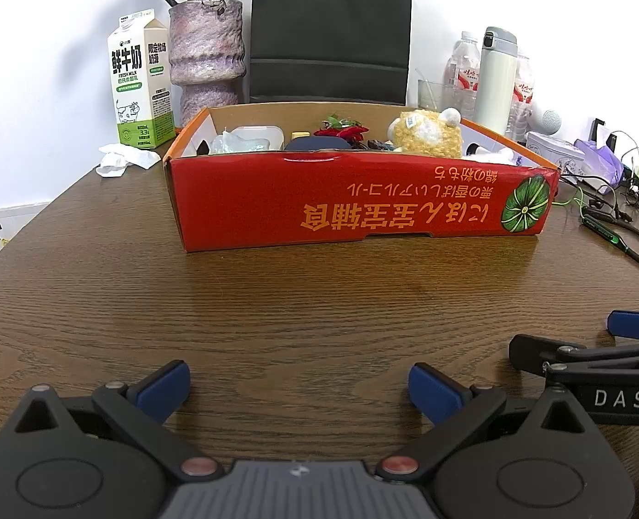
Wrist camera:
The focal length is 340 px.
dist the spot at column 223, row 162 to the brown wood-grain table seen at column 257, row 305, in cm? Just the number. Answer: 8.9
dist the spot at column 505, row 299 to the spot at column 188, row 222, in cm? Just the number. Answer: 22.1
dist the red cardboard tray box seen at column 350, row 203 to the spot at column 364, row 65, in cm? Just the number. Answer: 37.2
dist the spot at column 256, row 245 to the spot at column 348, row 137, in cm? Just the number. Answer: 20.0
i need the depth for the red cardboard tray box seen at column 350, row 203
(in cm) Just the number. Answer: 23.2
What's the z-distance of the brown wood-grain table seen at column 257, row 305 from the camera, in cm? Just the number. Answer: 19.3
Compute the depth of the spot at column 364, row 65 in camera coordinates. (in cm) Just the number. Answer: 48.1
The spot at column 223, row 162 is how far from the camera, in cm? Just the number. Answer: 19.9
